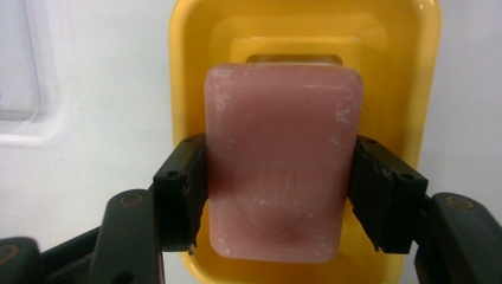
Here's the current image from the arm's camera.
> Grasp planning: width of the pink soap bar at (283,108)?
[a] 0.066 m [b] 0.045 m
b
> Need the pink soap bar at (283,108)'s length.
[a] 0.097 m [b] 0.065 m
b
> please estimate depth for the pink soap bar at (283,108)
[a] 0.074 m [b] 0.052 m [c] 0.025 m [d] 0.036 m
a
